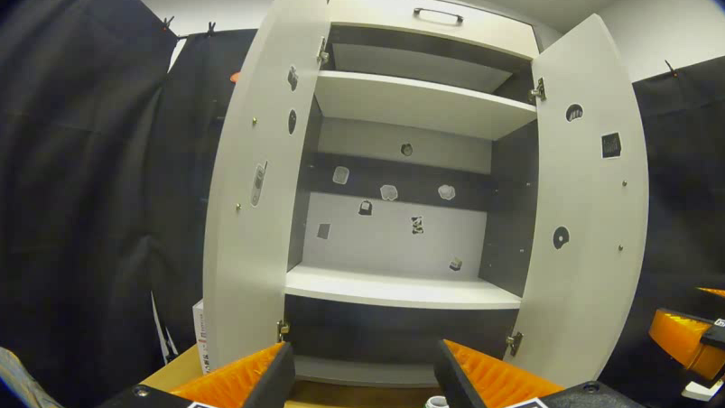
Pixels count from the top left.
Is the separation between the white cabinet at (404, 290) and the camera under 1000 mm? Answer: yep
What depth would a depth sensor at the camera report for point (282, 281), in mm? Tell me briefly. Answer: 445 mm.
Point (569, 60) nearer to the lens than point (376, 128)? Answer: yep
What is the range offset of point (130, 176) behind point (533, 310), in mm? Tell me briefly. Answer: About 361 mm.
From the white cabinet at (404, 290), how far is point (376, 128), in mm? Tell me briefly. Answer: Estimated: 489 mm.
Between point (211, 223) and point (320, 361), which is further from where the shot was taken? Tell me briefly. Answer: Point (320, 361), I'd say.
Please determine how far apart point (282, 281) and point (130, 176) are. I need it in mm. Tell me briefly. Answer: Straight line: 833 mm.
